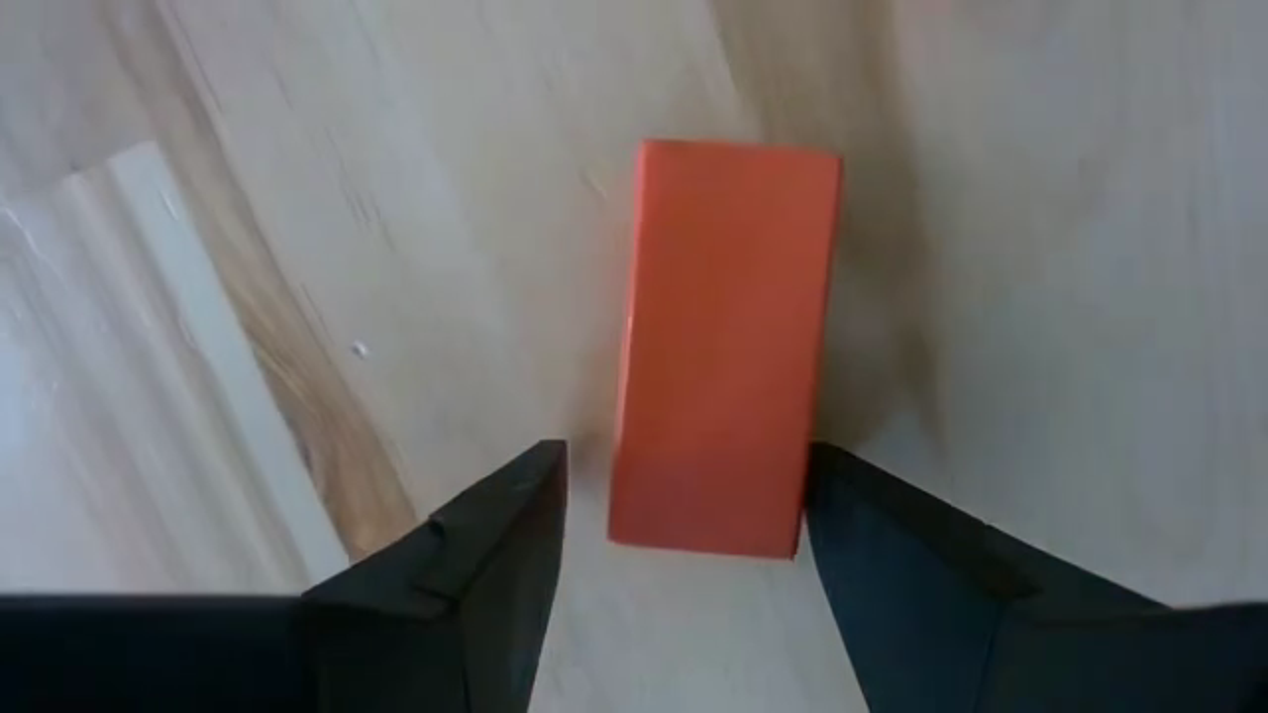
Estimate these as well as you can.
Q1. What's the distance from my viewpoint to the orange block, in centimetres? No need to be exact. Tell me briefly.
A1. 9 cm or so.

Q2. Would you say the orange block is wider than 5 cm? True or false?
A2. False

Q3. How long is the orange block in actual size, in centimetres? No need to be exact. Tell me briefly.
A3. About 6 cm, I think.

